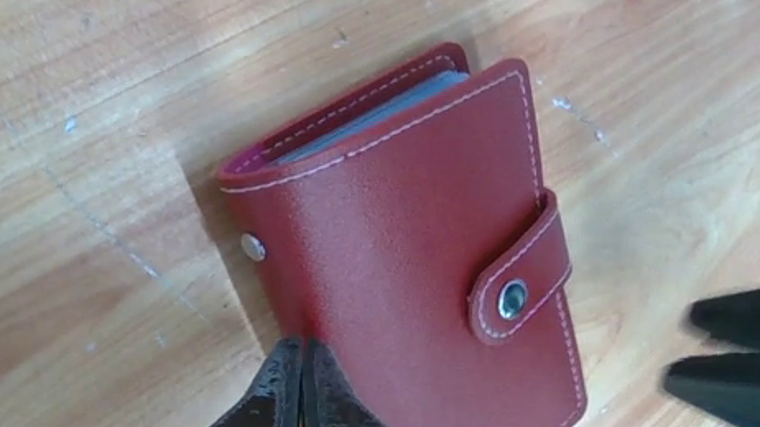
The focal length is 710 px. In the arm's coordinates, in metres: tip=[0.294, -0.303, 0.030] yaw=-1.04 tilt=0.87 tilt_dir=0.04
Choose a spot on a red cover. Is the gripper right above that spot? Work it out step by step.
Red cover: pixel (405, 220)
Going straight down, the gripper lands at: (260, 335)
Error right in the image ≈ 0.021 m
Error up in the image ≈ 0.028 m
Image right, in the arm's axes = (cos(yaw), sin(yaw)) = (cos(-1.04), sin(-1.04)) = (0.506, -0.862)
Image up, in the arm's axes = (-sin(yaw), cos(yaw)) = (0.862, 0.506)
Move = error right * image right + error up * image up = 0.021 * (0.506, -0.862) + 0.028 * (0.862, 0.506) = (0.035, -0.004) m
New position = tip + move = (0.294, -0.303) + (0.035, -0.004) = (0.329, -0.307) m
Length of the move = sqrt(0.035^2 + (-0.004)^2) = 0.035 m
Lined up (within 0.02 m)? 0.035 >= 0.02, so no
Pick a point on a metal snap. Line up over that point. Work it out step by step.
Metal snap: pixel (515, 291)
Going straight down, the gripper lands at: (260, 335)
Error right in the image ≈ 0.054 m
Error up in the image ≈ 0.011 m
Image right, in the arm's axes = (cos(yaw), sin(yaw)) = (cos(-1.04), sin(-1.04)) = (0.506, -0.862)
Image up, in the arm's axes = (-sin(yaw), cos(yaw)) = (0.862, 0.506)
Move = error right * image right + error up * image up = 0.054 * (0.506, -0.862) + 0.011 * (0.862, 0.506) = (0.037, -0.041) m
New position = tip + move = (0.294, -0.303) + (0.037, -0.041) = (0.331, -0.344) m
Length of the move = sqrt(0.037^2 + (-0.041)^2) = 0.055 m
Already lined up (within 0.02 m)? 0.055 >= 0.02, so no
